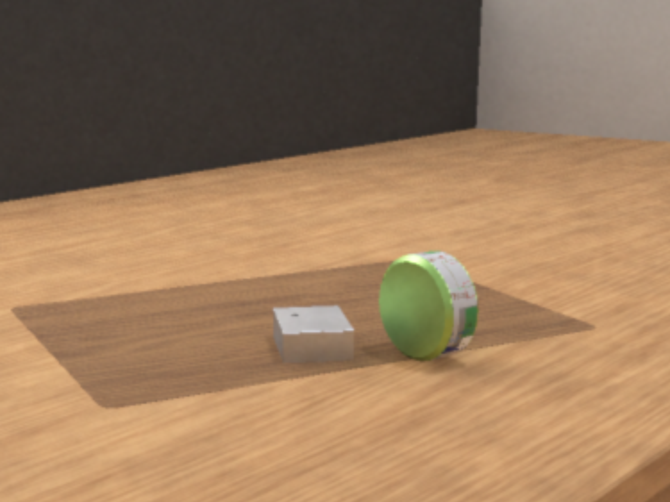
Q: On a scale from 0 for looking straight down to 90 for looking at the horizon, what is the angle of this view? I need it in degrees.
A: about 78 degrees
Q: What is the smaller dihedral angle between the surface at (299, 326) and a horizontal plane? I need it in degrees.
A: about 2 degrees
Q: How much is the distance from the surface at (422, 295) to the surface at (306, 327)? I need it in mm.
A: about 97 millimetres
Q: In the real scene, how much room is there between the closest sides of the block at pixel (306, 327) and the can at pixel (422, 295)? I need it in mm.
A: about 27 millimetres
